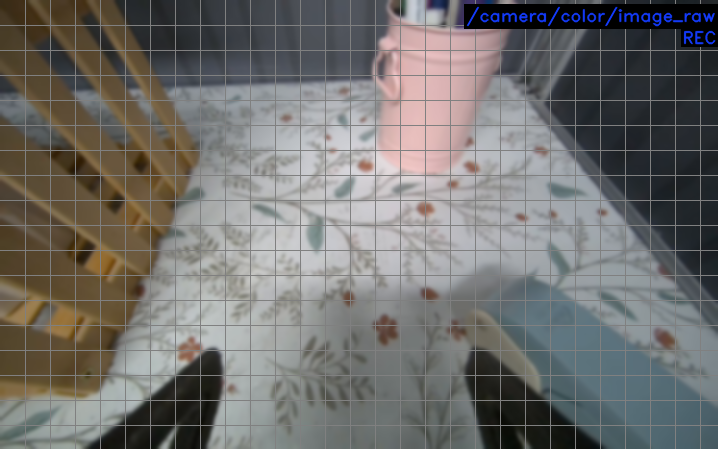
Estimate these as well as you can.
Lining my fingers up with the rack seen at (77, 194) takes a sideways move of 157 millimetres left.
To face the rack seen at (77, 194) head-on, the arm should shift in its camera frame up.
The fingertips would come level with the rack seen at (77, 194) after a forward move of 71 millimetres.
